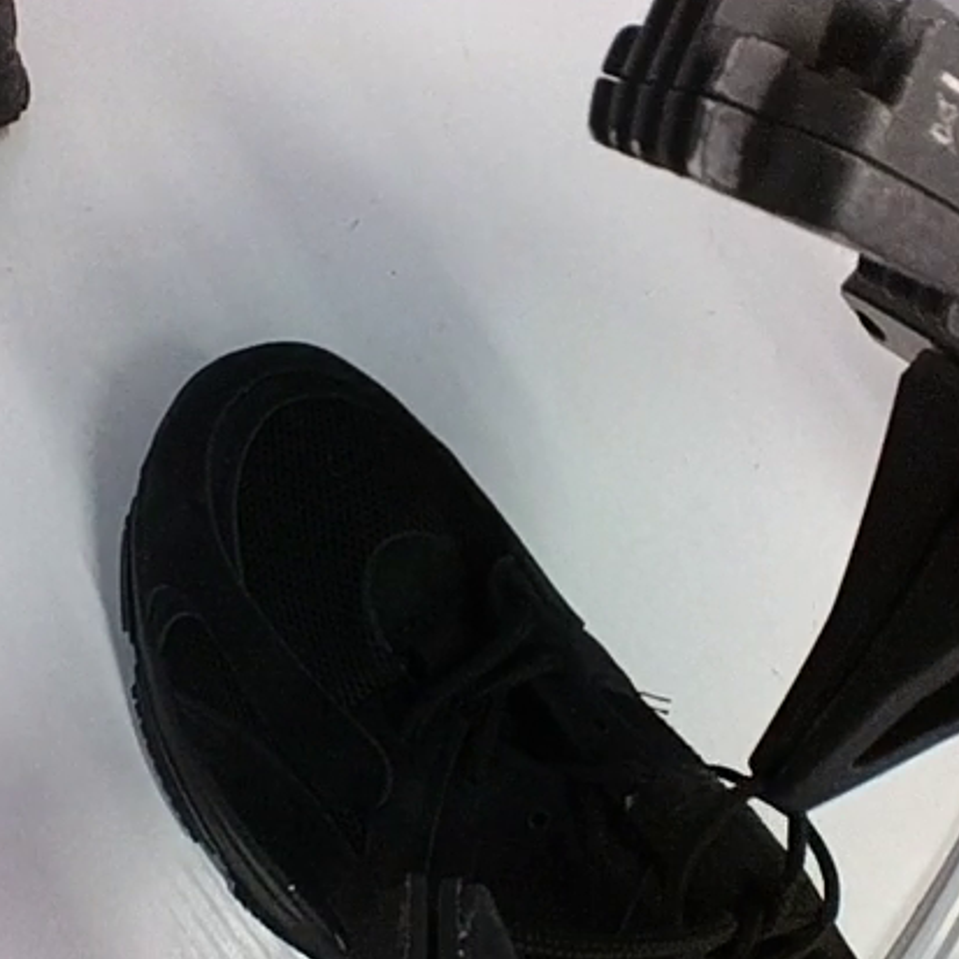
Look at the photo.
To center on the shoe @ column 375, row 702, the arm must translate left.
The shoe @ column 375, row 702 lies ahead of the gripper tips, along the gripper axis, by 2 inches.
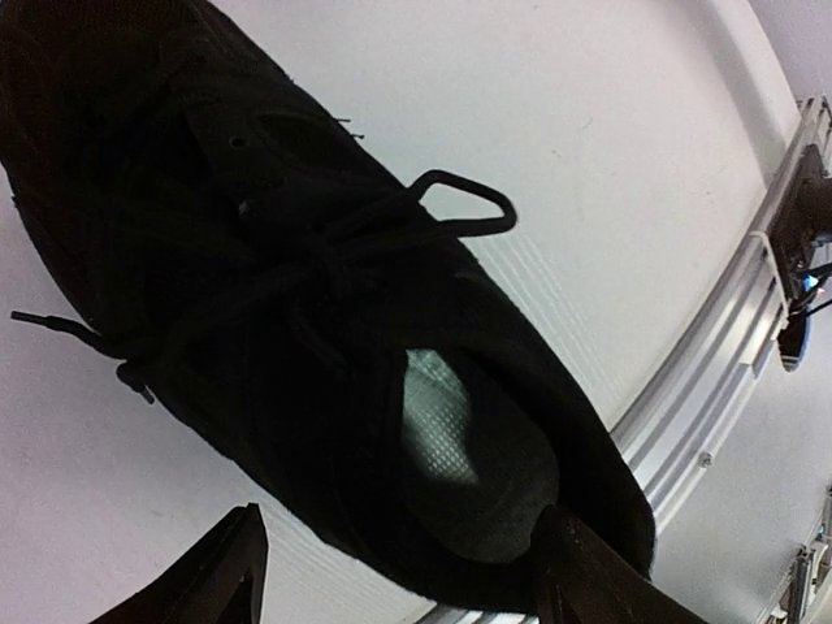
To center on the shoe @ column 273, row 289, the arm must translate left.
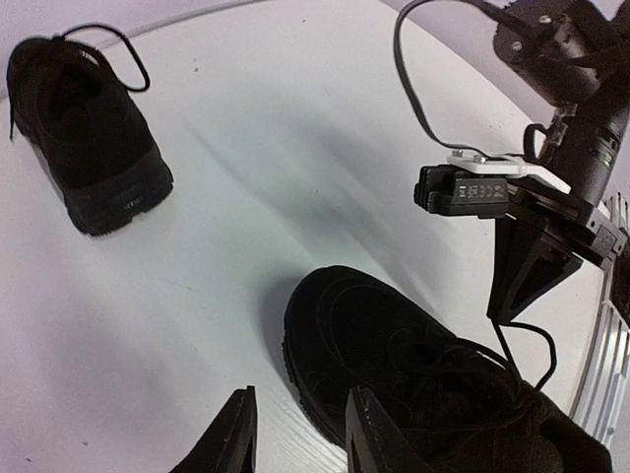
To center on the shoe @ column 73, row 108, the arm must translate left.
